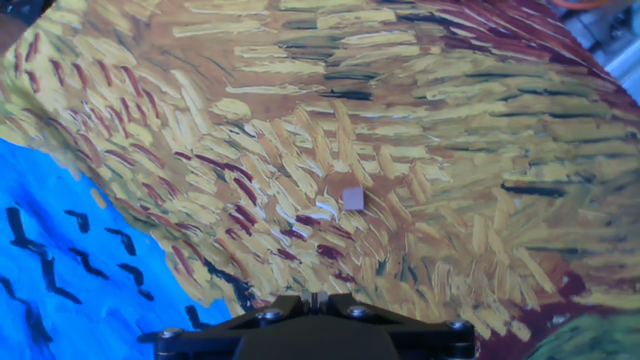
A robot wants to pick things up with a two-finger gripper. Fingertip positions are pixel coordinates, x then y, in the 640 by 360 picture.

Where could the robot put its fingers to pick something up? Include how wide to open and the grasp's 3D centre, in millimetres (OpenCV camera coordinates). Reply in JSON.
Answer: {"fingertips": [[332, 197], [372, 197]], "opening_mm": 39, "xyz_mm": [28, 21, 435]}

